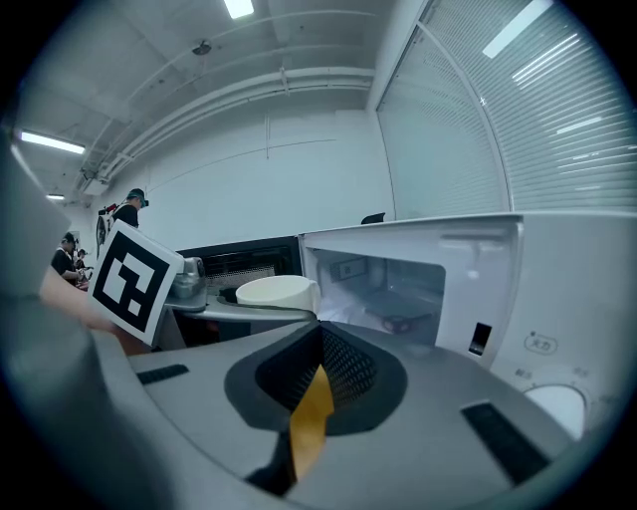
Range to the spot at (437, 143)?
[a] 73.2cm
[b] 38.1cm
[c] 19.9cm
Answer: a
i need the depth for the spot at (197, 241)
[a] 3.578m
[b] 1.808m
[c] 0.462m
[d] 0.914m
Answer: b
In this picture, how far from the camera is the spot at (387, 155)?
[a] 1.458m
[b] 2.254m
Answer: a
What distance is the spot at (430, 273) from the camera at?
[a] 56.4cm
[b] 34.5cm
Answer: b
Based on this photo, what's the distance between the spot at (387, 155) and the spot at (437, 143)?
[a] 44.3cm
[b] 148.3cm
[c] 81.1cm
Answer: c
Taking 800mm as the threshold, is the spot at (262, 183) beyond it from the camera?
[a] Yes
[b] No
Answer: a
